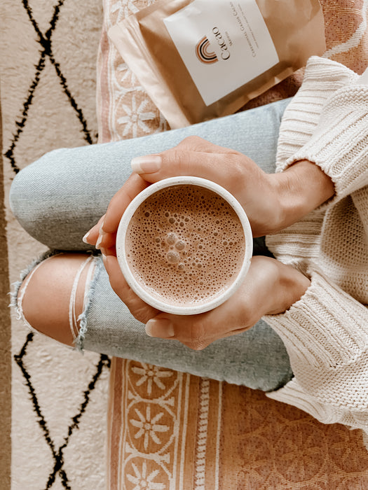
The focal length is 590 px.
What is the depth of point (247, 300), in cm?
40.8
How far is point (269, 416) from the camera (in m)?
0.581
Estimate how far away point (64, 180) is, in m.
0.542
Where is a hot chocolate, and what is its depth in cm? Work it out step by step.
Position in the image: (185, 244)
Edge pixels: (176, 185), (192, 304)
Apparent size = √((192 - 176)² + (304 - 185)²) = 120 px
Physical size ≈ 7.9 cm
Depth = focal length × physical size / apparent size = 590 × 7.9 / 120 = 38.8 cm
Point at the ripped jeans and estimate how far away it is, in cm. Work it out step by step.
Position in the image: (87, 198)
Edge pixels: (79, 148), (249, 387)
Apparent size = √((249 - 79)² + (387 - 148)²) = 293 px
Physical size ≈ 27.0 cm
Depth = focal length × physical size / apparent size = 590 × 27.0 / 293 = 54.4 cm
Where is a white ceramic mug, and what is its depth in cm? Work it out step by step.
Position in the image: (144, 290)
Edge pixels: (168, 311), (198, 177)
Apparent size = √((198 - 168)² + (311 - 177)²) = 137 px
Physical size ≈ 8.5 cm
Depth = focal length × physical size / apparent size = 590 × 8.5 / 137 = 36.6 cm
